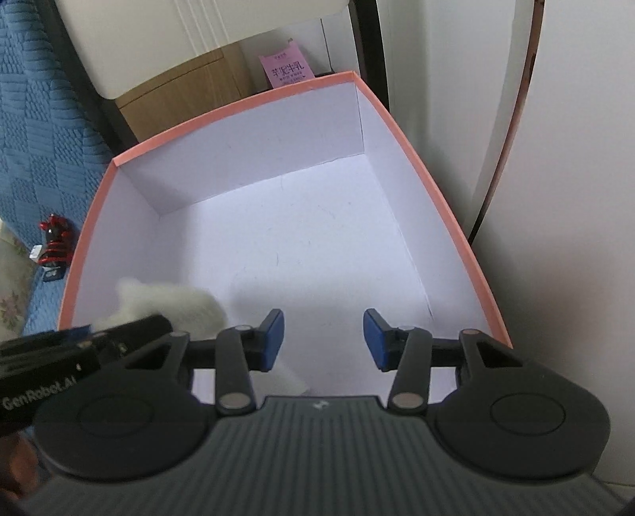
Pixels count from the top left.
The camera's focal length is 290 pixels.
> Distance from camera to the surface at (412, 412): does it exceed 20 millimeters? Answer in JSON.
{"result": true}
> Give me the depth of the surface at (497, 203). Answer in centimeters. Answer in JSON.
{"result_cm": 26.8}
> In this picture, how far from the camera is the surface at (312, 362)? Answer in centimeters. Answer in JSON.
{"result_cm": 23.5}
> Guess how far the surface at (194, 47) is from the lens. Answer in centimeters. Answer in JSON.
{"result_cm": 22.9}
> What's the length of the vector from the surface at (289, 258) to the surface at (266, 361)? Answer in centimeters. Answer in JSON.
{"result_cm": 20.0}
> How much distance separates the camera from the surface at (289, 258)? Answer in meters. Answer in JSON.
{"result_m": 0.293}
